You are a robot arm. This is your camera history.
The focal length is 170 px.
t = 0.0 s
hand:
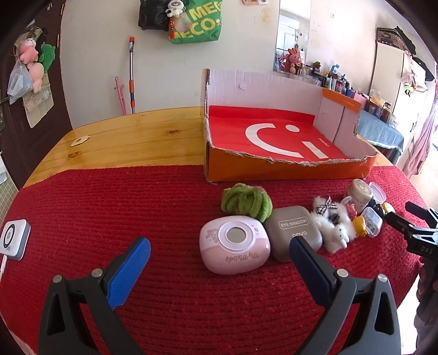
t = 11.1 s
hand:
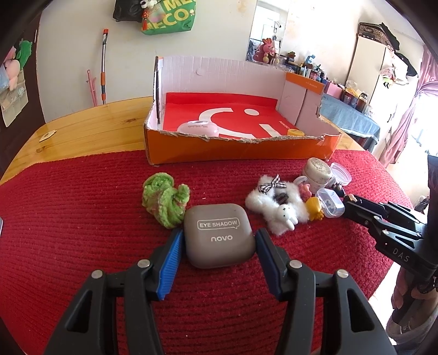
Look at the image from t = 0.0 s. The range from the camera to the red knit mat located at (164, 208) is 158 mm.
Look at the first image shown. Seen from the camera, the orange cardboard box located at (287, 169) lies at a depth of 167 mm.
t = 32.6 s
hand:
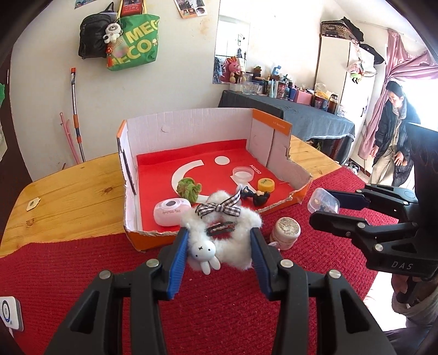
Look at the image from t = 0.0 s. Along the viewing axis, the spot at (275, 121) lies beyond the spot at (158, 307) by 243 mm.
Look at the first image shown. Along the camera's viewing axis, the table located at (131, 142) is 264 mm out.
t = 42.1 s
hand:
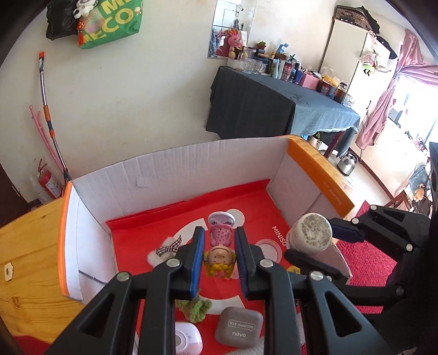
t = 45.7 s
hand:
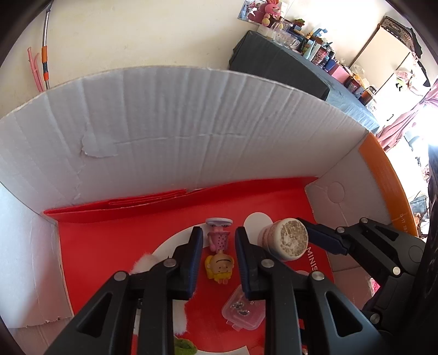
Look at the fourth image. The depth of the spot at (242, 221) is 243 mm.
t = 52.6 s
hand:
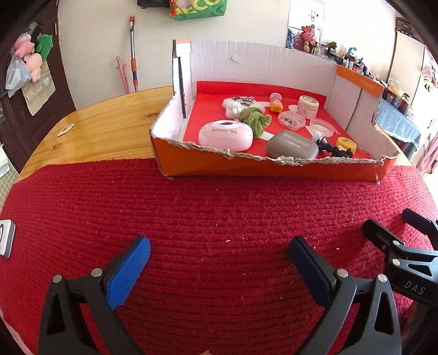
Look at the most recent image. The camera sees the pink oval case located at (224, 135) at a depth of 136 mm.
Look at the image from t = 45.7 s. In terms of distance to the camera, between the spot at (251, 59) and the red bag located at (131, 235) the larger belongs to the spot at (251, 59).
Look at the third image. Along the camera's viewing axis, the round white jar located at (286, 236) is 185 mm out.
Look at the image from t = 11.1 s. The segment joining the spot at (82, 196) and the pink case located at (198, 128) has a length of 149 mm.
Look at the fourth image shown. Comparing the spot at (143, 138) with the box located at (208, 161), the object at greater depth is the spot at (143, 138).
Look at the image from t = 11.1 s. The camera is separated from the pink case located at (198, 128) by 181 mm.
